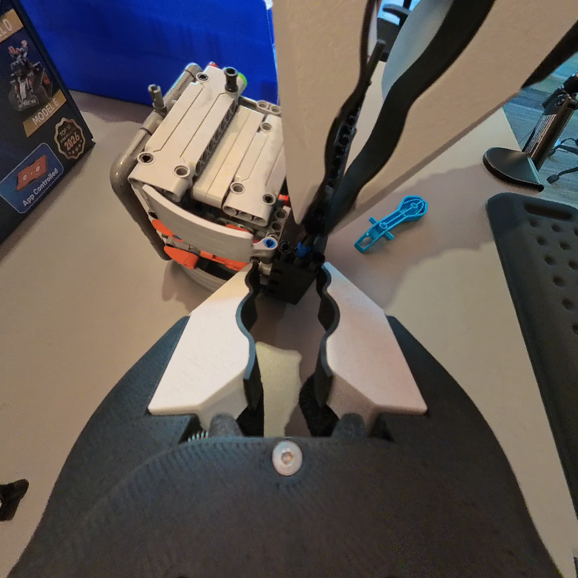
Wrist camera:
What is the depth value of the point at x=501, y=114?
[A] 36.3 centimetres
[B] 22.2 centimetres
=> A
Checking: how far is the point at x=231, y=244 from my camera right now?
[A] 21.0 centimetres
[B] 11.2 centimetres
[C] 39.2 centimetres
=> B
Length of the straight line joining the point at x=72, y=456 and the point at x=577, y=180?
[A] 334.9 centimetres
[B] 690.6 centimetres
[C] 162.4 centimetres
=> A
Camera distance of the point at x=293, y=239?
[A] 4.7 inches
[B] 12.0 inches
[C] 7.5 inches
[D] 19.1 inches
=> A
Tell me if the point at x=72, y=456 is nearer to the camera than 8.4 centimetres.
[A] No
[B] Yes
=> B
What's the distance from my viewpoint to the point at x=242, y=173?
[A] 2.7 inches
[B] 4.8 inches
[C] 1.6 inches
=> B
